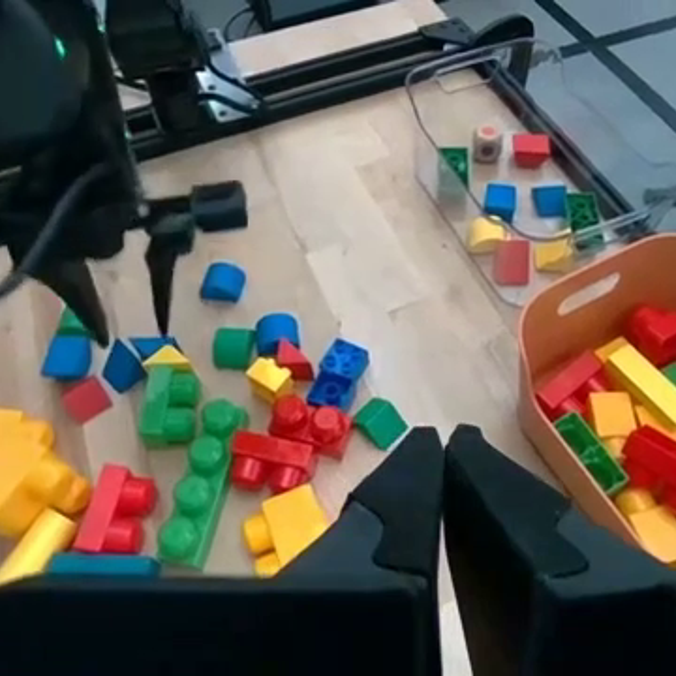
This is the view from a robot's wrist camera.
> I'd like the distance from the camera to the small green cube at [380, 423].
48.9 cm
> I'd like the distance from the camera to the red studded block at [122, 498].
44.6 cm
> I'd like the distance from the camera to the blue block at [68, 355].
51.9 cm
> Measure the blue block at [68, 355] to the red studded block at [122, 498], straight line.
14.9 cm
